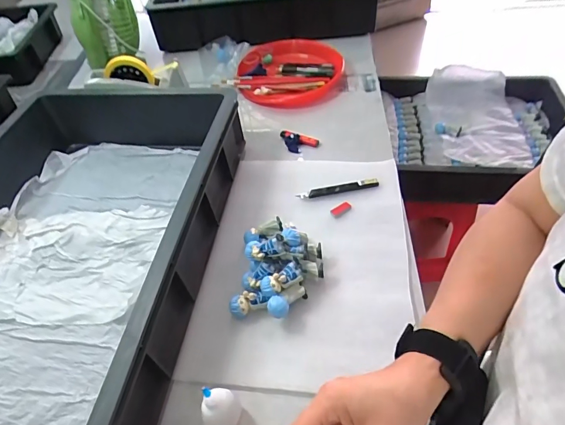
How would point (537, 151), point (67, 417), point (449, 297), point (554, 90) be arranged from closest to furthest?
point (449, 297)
point (67, 417)
point (537, 151)
point (554, 90)

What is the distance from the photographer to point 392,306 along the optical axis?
1.706 feet

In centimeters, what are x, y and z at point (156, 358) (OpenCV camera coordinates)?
(-14.1, 16.4, 43.7)

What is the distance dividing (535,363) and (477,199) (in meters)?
0.772

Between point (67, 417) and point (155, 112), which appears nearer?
point (67, 417)

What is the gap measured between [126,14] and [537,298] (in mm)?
994

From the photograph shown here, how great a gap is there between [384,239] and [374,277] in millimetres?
71

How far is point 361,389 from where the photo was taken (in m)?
0.272

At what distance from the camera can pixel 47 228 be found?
2.170 feet

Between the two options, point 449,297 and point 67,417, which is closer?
point 449,297

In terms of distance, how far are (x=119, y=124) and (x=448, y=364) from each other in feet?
2.339

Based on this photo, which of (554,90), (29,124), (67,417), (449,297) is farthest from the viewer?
(554,90)

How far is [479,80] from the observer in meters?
1.070

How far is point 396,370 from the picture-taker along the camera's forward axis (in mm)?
288

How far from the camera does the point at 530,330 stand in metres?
0.239

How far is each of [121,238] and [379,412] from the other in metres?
0.504

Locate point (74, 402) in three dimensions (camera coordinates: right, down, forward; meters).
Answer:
(-0.251, 0.229, 0.468)

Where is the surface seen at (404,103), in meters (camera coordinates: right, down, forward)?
(0.347, -0.310, 1.104)

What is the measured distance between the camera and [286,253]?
0.527 m

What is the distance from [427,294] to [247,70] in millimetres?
814

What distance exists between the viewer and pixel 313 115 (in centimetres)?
84.7

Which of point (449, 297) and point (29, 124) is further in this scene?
point (29, 124)

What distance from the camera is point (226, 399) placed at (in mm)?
406
